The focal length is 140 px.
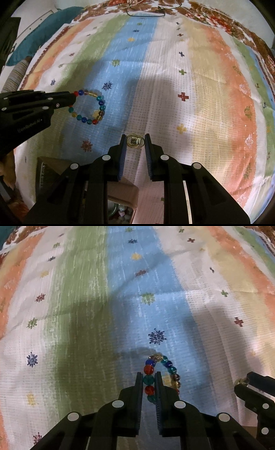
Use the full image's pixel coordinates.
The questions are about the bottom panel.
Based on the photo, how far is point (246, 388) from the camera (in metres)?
0.11

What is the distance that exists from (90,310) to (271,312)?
0.35 metres

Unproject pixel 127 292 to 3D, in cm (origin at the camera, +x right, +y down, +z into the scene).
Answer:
(-1.6, -6.8, 21.0)

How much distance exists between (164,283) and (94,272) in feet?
0.41

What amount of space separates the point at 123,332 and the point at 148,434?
0.13m

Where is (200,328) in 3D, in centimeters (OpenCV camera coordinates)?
(8.8, -1.3, 18.9)

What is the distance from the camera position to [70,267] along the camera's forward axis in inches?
9.29

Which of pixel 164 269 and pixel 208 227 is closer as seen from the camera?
pixel 164 269

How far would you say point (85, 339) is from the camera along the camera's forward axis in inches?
7.24

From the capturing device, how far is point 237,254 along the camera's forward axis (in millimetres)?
278

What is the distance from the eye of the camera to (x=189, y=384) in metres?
0.16

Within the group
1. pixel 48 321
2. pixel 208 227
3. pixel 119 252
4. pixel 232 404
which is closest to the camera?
pixel 232 404

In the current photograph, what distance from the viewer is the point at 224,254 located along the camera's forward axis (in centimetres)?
26.7

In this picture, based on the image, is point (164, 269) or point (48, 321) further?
point (164, 269)

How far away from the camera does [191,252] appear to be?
0.817 feet

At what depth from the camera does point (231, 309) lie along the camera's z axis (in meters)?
0.20

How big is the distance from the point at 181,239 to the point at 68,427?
38.2cm

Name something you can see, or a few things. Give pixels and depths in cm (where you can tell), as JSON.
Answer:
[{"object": "striped cloth", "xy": [80, 285], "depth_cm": 21.8}, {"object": "bracelet", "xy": [164, 374]}]
